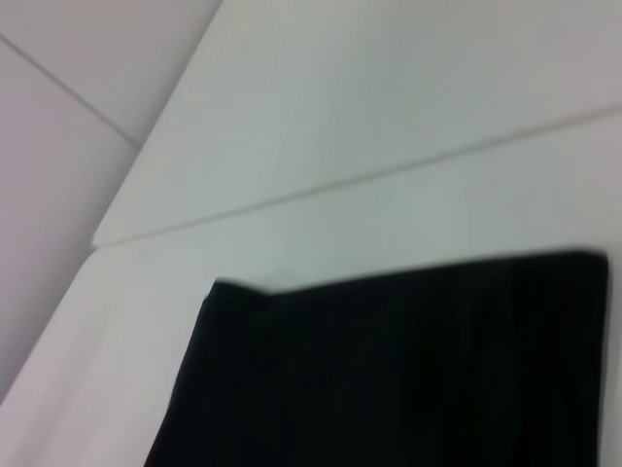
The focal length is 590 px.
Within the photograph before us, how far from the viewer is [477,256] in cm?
32.7

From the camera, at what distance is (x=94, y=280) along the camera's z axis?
68.7cm

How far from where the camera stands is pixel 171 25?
3.009 ft

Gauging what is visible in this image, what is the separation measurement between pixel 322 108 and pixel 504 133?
21.9 centimetres

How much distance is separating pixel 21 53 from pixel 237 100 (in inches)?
11.70

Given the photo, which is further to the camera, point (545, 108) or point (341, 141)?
point (341, 141)

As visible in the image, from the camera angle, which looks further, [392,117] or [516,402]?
[392,117]

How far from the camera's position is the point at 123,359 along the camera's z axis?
20.97 inches

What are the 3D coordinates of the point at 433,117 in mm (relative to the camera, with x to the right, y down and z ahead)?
(85, -85, 426)

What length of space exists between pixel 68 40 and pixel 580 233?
73.6 cm

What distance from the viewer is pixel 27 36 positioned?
2.506 ft

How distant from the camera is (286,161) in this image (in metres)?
0.537

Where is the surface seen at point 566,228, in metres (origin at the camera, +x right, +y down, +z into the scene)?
(0.126, -0.004, 0.301)

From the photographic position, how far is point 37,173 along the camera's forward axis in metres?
0.769

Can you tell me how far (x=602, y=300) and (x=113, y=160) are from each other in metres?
0.728

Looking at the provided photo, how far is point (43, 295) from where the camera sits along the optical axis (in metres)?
0.770

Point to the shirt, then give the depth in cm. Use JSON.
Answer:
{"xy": [389, 370], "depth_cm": 30.9}

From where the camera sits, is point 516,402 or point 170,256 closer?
point 516,402
